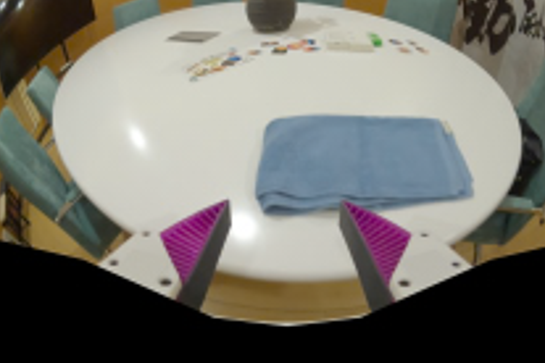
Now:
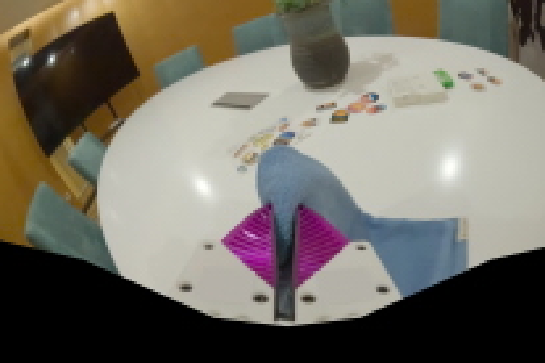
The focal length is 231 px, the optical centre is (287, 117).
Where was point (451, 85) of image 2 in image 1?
[380, 44]
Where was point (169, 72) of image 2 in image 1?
[126, 15]
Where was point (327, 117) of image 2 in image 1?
[270, 49]
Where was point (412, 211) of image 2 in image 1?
[332, 109]
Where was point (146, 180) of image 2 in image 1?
[101, 95]
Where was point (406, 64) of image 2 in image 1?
[345, 26]
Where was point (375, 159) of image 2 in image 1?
[305, 77]
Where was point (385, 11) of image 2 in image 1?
out of view
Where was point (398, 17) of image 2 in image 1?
out of view
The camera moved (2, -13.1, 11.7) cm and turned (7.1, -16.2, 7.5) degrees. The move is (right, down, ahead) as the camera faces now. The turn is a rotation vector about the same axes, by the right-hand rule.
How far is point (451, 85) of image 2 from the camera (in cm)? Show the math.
In image 1: (380, 44)
Lens distortion: too large to triangulate
Estimated depth ≈ 52.4 cm
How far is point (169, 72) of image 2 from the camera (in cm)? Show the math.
In image 1: (126, 15)
Lens distortion: too large to triangulate
Estimated depth ≈ 195.4 cm
